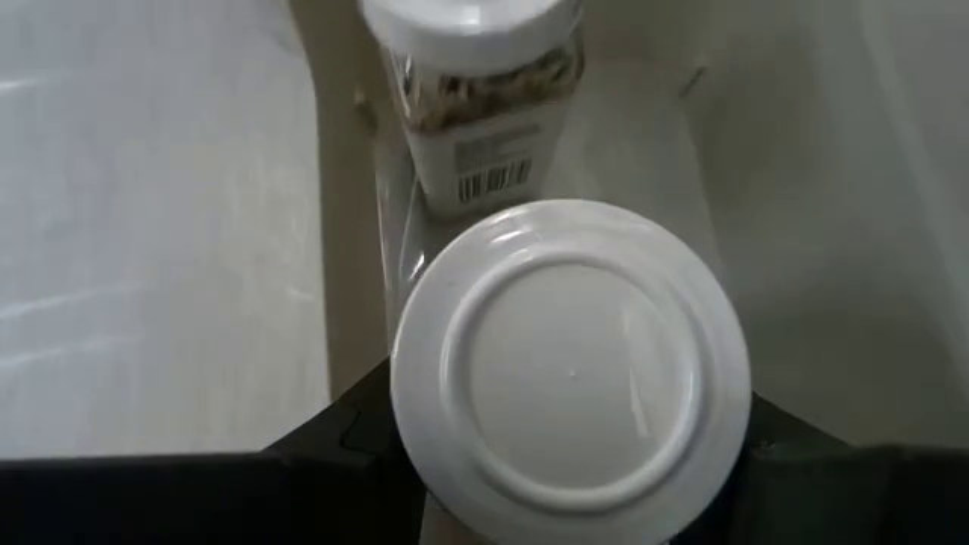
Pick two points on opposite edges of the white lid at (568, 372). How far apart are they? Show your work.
Actual size ≈ 4.5 cm
Edges: (392, 372), (748, 372)
Size in pixels = 748 − 392 = 356 px
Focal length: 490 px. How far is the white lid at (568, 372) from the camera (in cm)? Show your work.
Depth = focal length × actual size ÷ size in pixels = 490 × 4.5 ÷ 356 = 6.2 cm
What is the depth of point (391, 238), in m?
0.184
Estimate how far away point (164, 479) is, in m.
0.033
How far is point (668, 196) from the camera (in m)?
0.190
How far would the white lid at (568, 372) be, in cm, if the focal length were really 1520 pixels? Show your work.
Depth = focal length × actual size ÷ size in pixels = 1520 × 4.5 ÷ 356 = 19.2 cm
